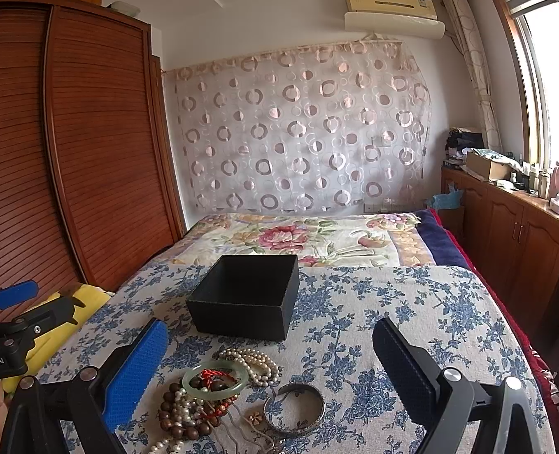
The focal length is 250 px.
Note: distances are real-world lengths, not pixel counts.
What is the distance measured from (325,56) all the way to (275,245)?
1686 millimetres

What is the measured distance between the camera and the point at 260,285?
0.396 metres

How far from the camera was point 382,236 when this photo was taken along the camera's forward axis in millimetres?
1216

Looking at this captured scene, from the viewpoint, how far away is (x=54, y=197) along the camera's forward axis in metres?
0.675

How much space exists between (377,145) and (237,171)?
4.111 ft

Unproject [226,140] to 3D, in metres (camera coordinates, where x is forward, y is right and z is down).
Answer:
(2.177, -0.470, -0.786)

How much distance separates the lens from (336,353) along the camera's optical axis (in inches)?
10.33

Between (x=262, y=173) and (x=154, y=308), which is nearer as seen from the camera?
(x=154, y=308)

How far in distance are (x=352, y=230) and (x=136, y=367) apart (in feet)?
4.329

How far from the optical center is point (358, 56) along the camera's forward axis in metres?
1.718

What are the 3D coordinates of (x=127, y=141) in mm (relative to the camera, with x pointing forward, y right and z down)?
(1068, -759, -453)

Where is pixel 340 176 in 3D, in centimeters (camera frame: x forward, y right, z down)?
(213.1, 52.4, -43.9)

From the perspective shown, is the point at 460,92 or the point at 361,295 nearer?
the point at 361,295

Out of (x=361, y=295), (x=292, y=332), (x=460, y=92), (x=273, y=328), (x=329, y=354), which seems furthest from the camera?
(x=460, y=92)

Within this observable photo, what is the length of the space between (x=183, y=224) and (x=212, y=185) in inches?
18.89

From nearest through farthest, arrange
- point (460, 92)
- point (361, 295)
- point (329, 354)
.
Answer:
point (329, 354) → point (361, 295) → point (460, 92)

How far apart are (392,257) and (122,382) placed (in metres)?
1.085

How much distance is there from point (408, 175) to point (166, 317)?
215.8 centimetres

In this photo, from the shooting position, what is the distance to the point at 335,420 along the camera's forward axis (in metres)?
0.180

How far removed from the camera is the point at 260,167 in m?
2.218

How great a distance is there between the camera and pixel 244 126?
6.917 feet

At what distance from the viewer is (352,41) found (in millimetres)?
1678

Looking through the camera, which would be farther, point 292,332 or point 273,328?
point 292,332
